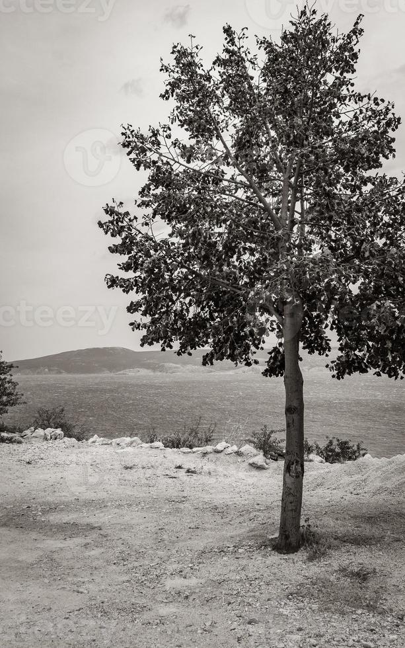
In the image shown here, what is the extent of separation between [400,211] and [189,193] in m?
3.64

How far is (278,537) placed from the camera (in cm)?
791

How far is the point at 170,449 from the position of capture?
15.3 m

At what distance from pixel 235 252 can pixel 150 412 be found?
3588 centimetres

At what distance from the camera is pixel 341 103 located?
8.77 meters

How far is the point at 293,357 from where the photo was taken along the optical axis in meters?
8.00

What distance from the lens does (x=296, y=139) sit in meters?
7.98

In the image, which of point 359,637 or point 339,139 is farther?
point 339,139

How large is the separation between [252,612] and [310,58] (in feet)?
28.6

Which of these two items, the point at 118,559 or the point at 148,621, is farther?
the point at 118,559

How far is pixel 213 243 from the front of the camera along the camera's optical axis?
858cm

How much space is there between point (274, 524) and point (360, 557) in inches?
83.7

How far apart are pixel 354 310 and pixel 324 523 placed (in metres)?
4.23

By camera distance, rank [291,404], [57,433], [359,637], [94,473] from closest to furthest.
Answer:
[359,637] < [291,404] < [94,473] < [57,433]

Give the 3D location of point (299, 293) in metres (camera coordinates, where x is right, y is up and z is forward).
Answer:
(1.50, 0.46, 7.59)

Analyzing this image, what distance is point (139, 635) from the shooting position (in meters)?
5.43

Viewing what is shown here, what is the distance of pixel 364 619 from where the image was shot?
5.47 m

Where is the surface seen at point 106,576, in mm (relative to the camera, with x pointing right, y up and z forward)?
(-1385, -3643, 7109)

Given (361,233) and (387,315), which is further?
(361,233)

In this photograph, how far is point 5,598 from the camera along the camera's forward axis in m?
6.23

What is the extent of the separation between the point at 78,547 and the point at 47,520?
178 centimetres

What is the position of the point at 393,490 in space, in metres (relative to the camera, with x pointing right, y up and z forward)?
(4.08, -3.56, 10.51)

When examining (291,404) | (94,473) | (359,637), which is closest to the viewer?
(359,637)
